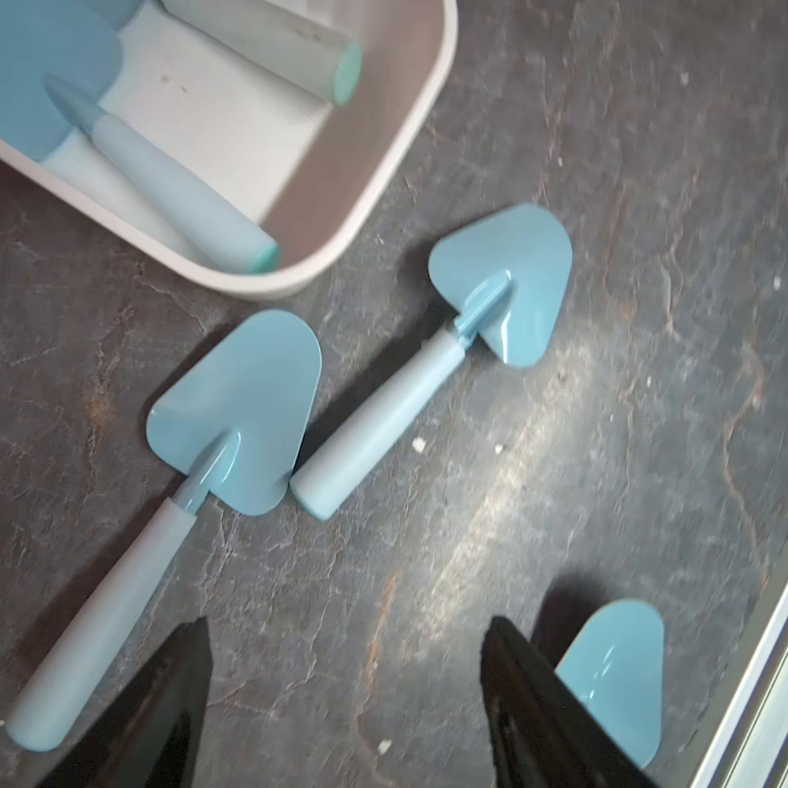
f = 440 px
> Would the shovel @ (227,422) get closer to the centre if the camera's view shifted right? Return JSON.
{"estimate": "no"}
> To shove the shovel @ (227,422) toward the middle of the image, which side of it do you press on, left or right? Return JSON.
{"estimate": "left"}
